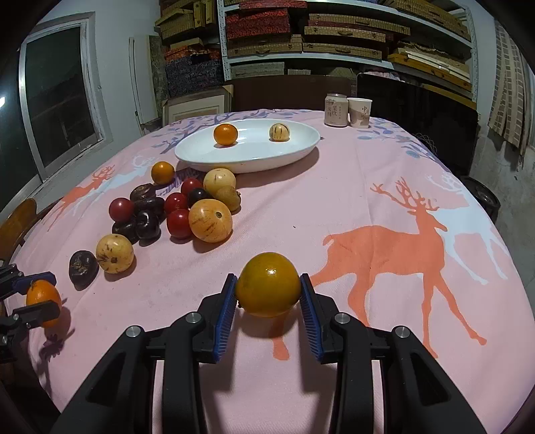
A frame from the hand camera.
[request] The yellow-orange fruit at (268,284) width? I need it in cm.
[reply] 3.8 centimeters.
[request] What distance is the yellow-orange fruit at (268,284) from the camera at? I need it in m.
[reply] 0.103 meters.
